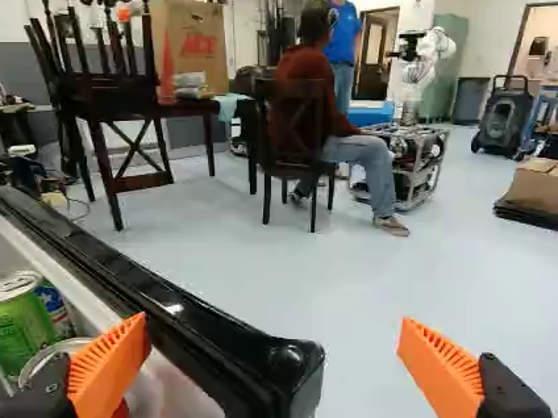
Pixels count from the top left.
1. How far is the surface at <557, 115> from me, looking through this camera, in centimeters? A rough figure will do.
Somewhere near 396 centimeters.
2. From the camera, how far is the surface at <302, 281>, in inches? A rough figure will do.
62 inches from the camera.
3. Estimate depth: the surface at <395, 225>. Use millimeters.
That's 2126 millimeters.
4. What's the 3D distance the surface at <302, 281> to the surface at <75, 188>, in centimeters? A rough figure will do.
Best guess: 244 centimeters.
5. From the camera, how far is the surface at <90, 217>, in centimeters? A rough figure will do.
Roughly 234 centimeters from the viewpoint.
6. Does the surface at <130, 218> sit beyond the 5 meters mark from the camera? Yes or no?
No.
